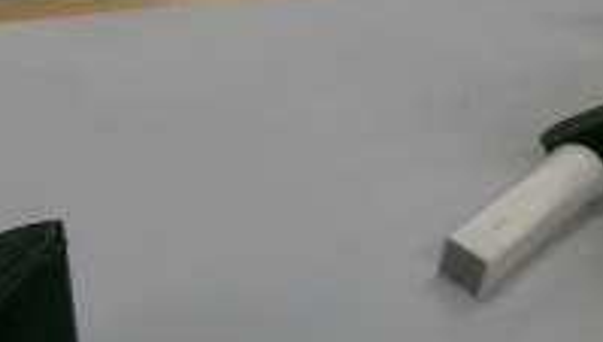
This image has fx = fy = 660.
Determine whether pixel (413,101) is located at a distance greater than 20 centimeters from the camera. Reply YES or NO.
Answer: YES
Could you estimate how far pixel (271,334) is from the camera? Report lengths in cm.
Answer: 21.5 centimeters
Camera-to-pixel (177,10) range? Report lengths in cm.
Answer: 43.1 centimeters
What's the camera depth reading for pixel (280,276)? Report lengths in cm.
Answer: 23.8 centimeters
